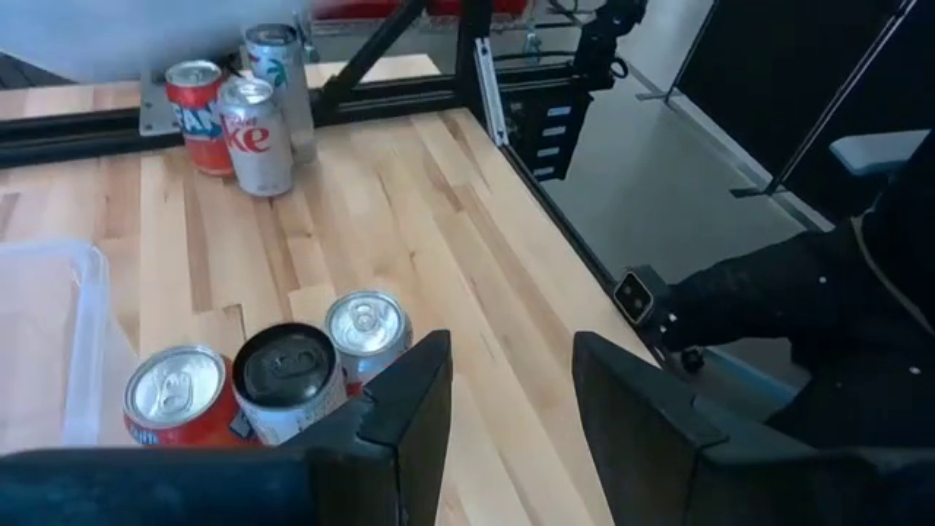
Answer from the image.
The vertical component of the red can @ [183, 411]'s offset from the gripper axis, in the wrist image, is 11.3 centimetres down.
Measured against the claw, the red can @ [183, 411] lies left.
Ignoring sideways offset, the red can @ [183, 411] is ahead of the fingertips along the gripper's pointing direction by 12.7 centimetres.
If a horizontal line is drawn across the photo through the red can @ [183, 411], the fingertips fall above it.
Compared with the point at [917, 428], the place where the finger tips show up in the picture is higher.
